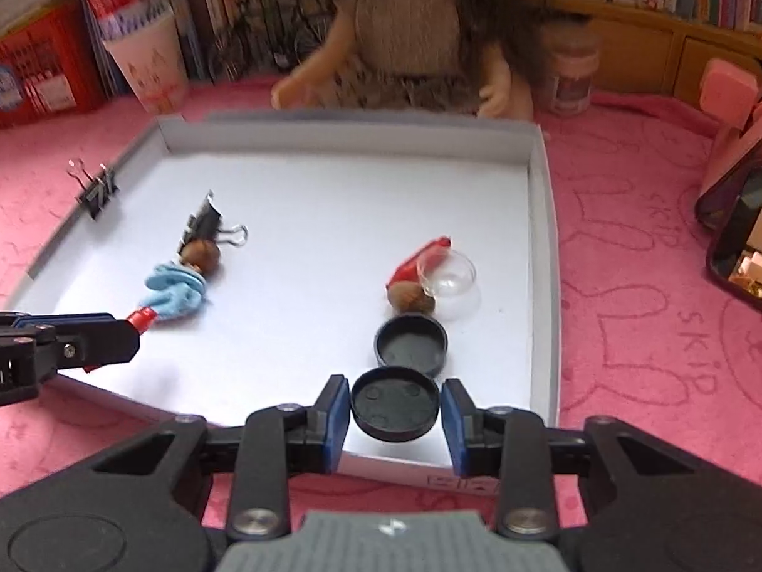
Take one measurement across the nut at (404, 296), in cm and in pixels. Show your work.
True size: about 2.3 cm
Edges: (387, 296), (434, 298)
Apparent size = sqrt((434 - 387)^2 + (298 - 296)^2) = 47 px
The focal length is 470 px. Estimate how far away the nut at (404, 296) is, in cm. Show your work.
Depth = focal length * true size / apparent size = 470 * 2.3 / 47 = 23.0 cm
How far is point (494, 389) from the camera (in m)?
0.21
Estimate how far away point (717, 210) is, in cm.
24.3
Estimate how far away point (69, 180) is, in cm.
35.6
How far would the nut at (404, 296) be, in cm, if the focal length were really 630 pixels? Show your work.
Depth = focal length * true size / apparent size = 630 * 2.3 / 47 = 30.8 cm
